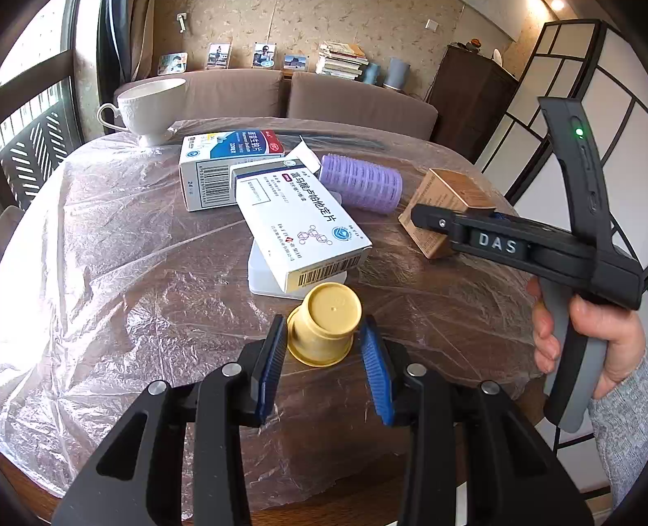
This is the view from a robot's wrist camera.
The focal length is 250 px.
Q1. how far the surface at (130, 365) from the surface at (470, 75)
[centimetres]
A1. Just about 184.7 cm.

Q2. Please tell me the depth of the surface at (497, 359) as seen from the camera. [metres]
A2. Maybe 0.146 m.

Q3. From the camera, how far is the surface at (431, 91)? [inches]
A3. 54.6 in, roughly.

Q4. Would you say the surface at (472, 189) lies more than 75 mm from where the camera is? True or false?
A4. True.

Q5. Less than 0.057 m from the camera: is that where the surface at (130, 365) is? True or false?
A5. False.

